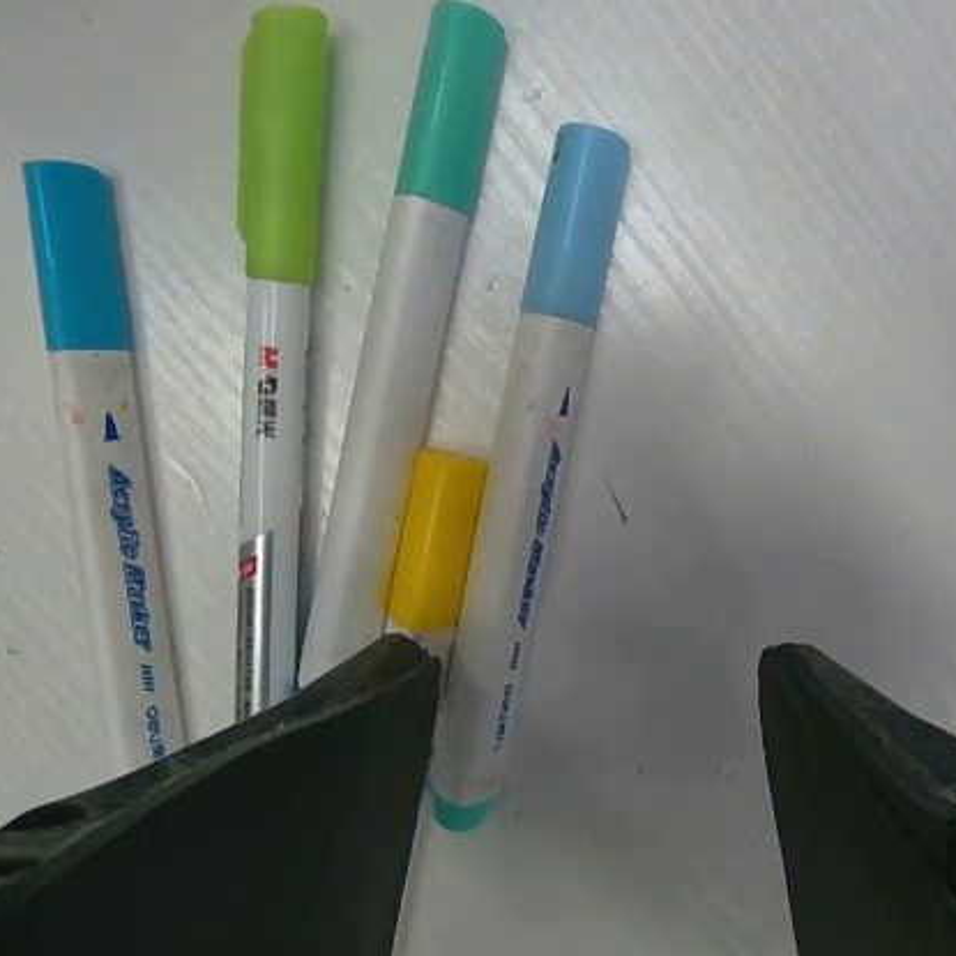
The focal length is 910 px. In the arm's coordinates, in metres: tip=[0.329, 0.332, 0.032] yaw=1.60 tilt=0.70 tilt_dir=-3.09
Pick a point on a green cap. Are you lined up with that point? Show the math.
Green cap: at (284, 51)
Where the gripper would land if lowered vertically: (596, 633)
Gap right in the image ≈ -0.049 m
Gap up in the image ≈ 0.095 m
Image right, in the arm's axes = (cos(yaw), sin(yaw)) = (cos(1.60), sin(1.60)) = (-0.029, 1.000)
Image up, in the arm's axes = (-sin(yaw), cos(yaw)) = (-1.000, -0.029)
Move = gap right · image right + gap up · image up = -0.049 · (-0.029, 1.000) + 0.095 · (-1.000, -0.029) = (-0.094, -0.052) m
New position = tip + move = (0.329, 0.332) + (-0.094, -0.052) = (0.235, 0.280) m
Distance to move = √((-0.094)² + (-0.052)²) = 0.107 m
Lined up (within 0.02 m)? 0.107 ≥ 0.02, so no
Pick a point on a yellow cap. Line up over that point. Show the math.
Yellow cap: at (443, 505)
Where the gripper would land if lowered vertically: (596, 633)
Gap right in the image ≈ -0.026 m
Gap up in the image ≈ 0.024 m
Image right, in the arm's axes = (cos(yaw), sin(yaw)) = (cos(1.60), sin(1.60)) = (-0.029, 1.000)
Image up, in the arm's axes = (-sin(yaw), cos(yaw)) = (-1.000, -0.029)
Move = gap right · image right + gap up · image up = -0.026 · (-0.029, 1.000) + 0.024 · (-1.000, -0.029) = (-0.023, -0.027) m
New position = tip + move = (0.329, 0.332) + (-0.023, -0.027) = (0.306, 0.305) m
Distance to move = √((-0.023)² + (-0.027)²) = 0.035 m
Lined up already (within 0.02 m)? 0.035 ≥ 0.02, so no
